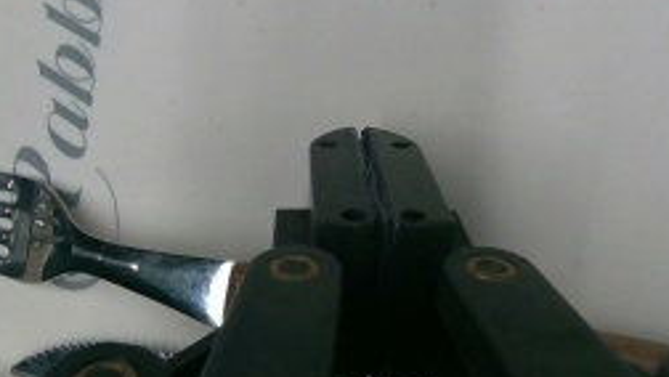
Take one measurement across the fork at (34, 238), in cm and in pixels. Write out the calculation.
Physical span ≈ 2.3 cm
Edge pixels: (24, 281), (47, 185)
Apparent span = √((47 − 24)² + (281 − 185)²) = 99 px
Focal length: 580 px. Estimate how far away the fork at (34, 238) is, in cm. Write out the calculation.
Depth = focal length × physical span ÷ apparent span = 580 × 2.3 ÷ 99 = 13.5 cm
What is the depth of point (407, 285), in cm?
8.1
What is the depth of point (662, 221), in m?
0.094
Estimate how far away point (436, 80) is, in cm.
10.6
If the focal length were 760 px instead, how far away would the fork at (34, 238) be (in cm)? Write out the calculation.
Depth = focal length × physical span ÷ apparent span = 760 × 2.3 ÷ 99 = 17.7 cm
